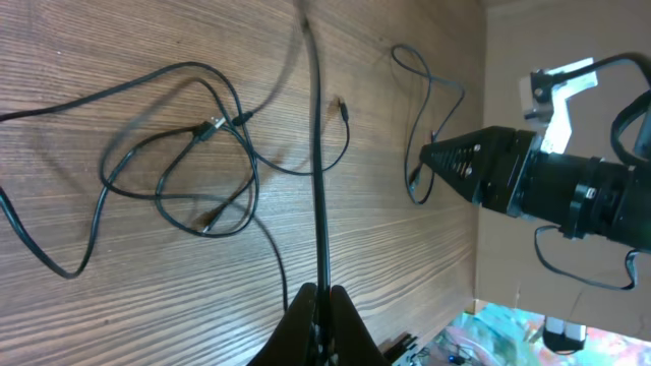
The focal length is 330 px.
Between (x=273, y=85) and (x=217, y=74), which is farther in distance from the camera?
(x=273, y=85)

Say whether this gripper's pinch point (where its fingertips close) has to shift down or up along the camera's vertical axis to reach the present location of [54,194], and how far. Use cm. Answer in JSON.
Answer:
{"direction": "up", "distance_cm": 2.6}

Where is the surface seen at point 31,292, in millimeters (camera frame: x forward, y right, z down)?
(213, -193, 71)

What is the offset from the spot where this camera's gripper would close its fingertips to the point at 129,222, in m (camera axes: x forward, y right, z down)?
(0.159, -0.152, -0.004)

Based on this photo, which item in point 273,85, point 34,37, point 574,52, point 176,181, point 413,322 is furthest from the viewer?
point 574,52

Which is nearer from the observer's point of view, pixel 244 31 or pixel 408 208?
pixel 244 31

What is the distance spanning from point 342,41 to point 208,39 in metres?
0.197

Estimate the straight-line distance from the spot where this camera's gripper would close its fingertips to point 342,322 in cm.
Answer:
2.7

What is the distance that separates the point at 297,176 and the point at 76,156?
21.2 cm

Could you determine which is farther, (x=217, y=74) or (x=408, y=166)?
(x=408, y=166)

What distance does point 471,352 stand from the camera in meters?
2.505

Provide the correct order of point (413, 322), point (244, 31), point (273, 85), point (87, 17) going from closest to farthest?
1. point (87, 17)
2. point (244, 31)
3. point (273, 85)
4. point (413, 322)

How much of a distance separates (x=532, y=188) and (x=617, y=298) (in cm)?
71.4

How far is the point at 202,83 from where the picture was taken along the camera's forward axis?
0.293m

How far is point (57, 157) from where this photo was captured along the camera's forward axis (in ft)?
0.721

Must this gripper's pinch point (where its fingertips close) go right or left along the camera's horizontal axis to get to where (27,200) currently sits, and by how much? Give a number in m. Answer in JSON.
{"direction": "left", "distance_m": 0.191}

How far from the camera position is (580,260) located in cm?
76.4

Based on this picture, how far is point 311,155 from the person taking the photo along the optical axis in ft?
1.317

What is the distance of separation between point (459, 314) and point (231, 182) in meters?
0.743

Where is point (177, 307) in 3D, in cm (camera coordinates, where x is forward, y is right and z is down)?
(28.6, -13.0, 10.8)

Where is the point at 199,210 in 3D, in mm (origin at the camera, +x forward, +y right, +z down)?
(298, -114, 24)

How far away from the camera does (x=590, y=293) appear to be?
0.753 meters

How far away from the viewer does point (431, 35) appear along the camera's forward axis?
0.630 metres

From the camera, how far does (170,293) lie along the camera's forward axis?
28.1 centimetres

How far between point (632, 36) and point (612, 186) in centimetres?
72.4

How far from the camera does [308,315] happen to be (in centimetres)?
7.2

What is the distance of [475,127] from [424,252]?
0.385 metres
